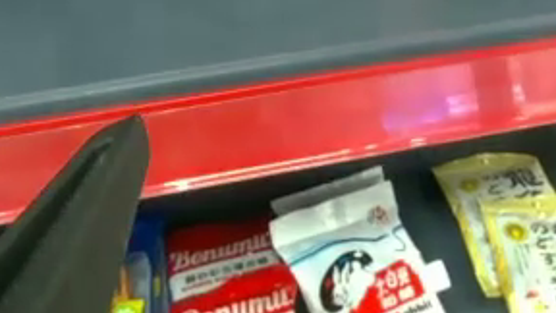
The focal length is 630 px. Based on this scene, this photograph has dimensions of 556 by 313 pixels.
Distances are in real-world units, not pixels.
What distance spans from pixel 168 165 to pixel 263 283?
38.6 centimetres

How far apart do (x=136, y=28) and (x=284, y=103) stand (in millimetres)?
86

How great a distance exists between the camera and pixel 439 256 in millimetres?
686

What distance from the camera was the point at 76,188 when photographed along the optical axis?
0.110 meters

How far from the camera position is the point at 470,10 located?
0.292 metres

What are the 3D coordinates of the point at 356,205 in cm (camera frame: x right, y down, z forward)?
(8.6, 5.4, 68.1)

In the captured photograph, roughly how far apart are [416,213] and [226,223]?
222 mm

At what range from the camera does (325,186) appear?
742 millimetres

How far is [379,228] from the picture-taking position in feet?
2.185

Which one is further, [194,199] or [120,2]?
[194,199]

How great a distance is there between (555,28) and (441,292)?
0.430m

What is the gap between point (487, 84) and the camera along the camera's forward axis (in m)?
0.279

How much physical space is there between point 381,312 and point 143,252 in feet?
0.862

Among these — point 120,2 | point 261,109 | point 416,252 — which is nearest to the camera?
point 261,109

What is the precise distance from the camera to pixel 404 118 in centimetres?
27.9

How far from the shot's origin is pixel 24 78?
0.282 metres

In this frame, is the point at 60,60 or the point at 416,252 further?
the point at 416,252

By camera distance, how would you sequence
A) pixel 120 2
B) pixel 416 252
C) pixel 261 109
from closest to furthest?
1. pixel 261 109
2. pixel 120 2
3. pixel 416 252

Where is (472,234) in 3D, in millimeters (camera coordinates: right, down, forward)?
(218, 88, 688)

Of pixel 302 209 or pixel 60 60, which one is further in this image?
pixel 302 209

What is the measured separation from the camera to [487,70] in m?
0.277

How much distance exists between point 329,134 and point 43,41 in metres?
0.139

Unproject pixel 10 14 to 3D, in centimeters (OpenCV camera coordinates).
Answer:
(-12.9, -6.9, 32.6)
